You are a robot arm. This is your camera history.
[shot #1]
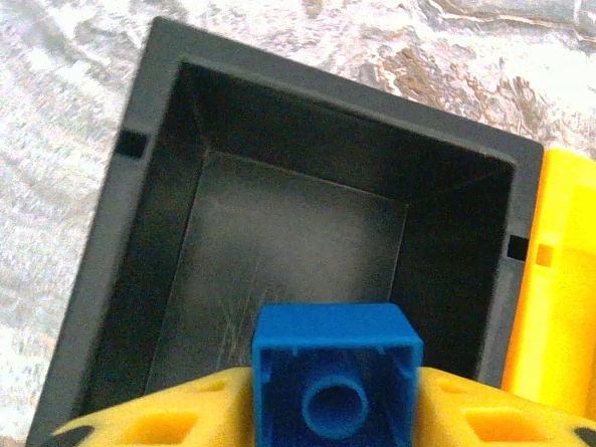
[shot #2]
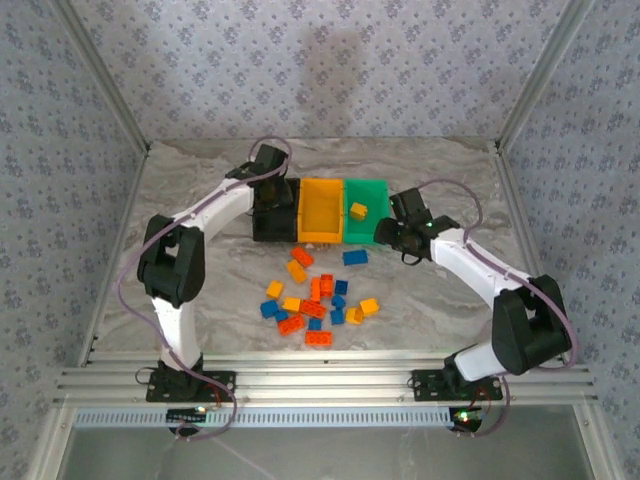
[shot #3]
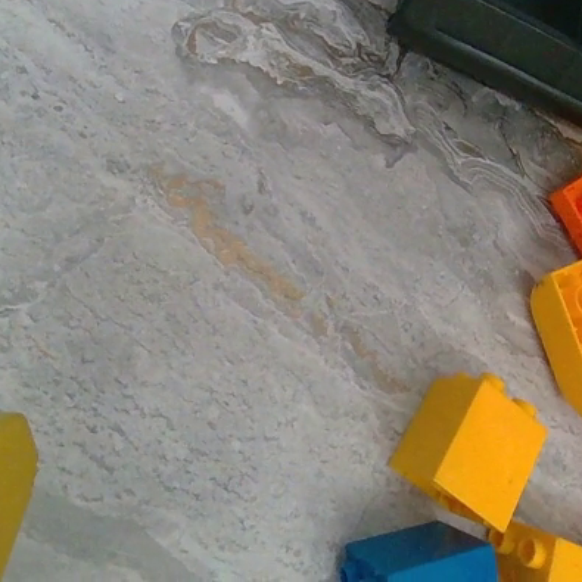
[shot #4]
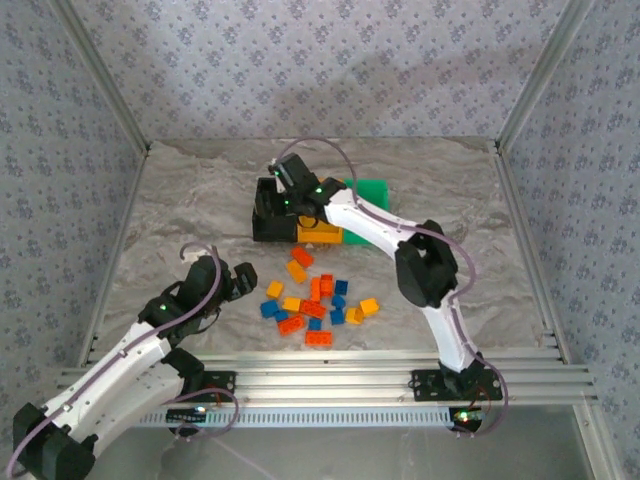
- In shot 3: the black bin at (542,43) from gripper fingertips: 19.6 cm
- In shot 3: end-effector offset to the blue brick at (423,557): right by 3.3 cm; down by 9.9 cm; forward by 5.0 cm
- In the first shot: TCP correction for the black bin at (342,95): right by 0.3 cm; up by 6.1 cm
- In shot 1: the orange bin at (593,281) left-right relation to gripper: right
